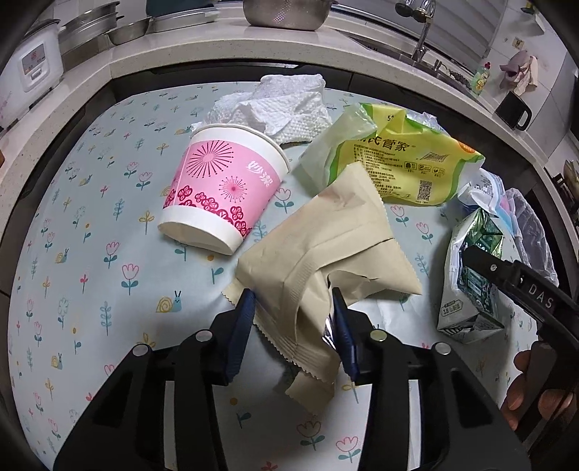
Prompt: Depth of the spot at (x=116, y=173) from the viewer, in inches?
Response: 7.1 inches, roughly.

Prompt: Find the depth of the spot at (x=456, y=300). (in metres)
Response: The depth is 0.123 metres.

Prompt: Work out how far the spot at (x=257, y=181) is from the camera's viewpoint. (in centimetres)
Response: About 14.4 centimetres.

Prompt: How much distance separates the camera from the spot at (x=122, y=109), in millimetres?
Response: Looks like 251 millimetres.

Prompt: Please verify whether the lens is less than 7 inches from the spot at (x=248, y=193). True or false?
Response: true

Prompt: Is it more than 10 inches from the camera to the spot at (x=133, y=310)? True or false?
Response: false

